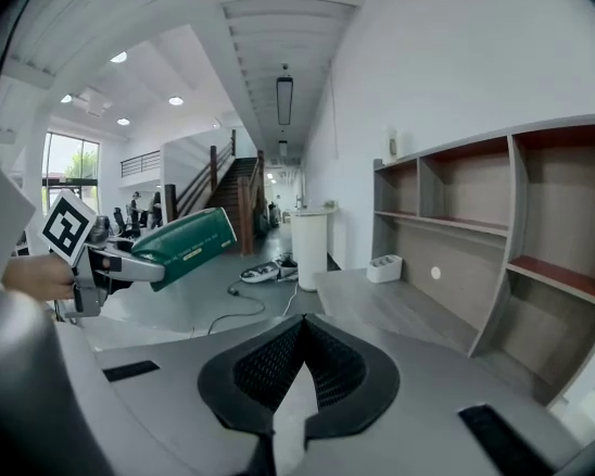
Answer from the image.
The spot at pixel <383, 120> appears at a camera distance of 0.8 m.
The z-distance from the camera to the spot at pixel <276, 112> is 2.6 m.
Looking at the spot at pixel <237, 254> and the pack at <186, 243>, the camera sits closer to the pack at <186, 243>.
The estimated distance from the spot at pixel <329, 186> to the pack at <186, 243> is 2.0 m.
Between the spot at pixel <248, 265> and the spot at pixel <363, 342>, the one lying at greater depth is the spot at pixel <248, 265>.
Checking the spot at pixel <305, 186> against the spot at pixel <329, 186>, the farther from the camera turns out to be the spot at pixel <305, 186>.
